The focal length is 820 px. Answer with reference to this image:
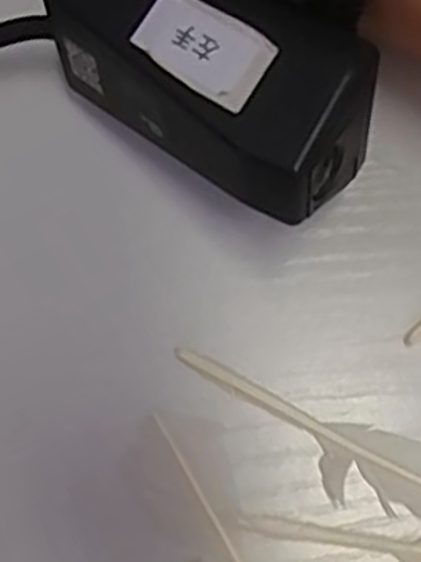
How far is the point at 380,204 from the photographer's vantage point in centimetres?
19.1

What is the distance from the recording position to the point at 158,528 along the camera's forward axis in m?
0.18

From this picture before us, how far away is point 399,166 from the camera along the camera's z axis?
191 millimetres

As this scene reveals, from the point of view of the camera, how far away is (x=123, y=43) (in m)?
0.17

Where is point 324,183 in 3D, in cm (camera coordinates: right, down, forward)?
(2.3, -1.9, 16.3)

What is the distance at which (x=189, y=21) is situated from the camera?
0.16m

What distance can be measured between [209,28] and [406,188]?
0.202ft

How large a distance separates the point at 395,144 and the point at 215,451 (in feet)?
0.27

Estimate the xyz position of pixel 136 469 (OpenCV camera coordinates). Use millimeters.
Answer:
(-16, 42, 181)

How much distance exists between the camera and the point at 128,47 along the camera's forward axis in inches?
6.55

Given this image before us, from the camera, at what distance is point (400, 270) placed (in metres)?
0.19

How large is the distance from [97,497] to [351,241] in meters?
0.08

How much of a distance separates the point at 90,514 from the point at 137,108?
88 millimetres

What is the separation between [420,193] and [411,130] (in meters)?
0.01

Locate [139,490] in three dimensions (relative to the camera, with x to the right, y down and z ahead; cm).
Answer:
(-1.6, 4.6, 18.0)

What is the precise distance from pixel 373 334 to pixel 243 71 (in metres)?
0.07

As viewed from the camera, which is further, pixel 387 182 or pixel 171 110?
pixel 387 182

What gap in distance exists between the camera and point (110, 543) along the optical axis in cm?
17.7

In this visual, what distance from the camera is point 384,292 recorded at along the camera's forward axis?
0.613ft
